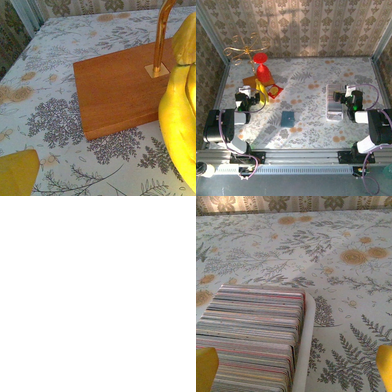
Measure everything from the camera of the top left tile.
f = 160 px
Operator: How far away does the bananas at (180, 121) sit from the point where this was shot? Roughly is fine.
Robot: 136 millimeters
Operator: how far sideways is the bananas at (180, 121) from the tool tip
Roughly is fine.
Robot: right by 53 millimeters
